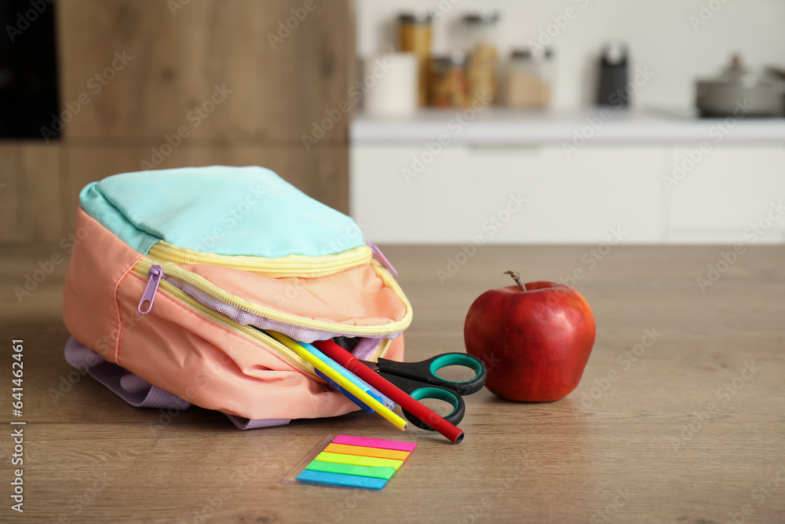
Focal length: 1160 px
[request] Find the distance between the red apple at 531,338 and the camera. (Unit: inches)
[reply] 27.6in
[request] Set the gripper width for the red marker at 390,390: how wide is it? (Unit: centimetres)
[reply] 0.7cm
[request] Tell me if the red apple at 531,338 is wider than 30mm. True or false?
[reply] True
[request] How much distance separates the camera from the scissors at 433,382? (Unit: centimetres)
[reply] 67.7cm
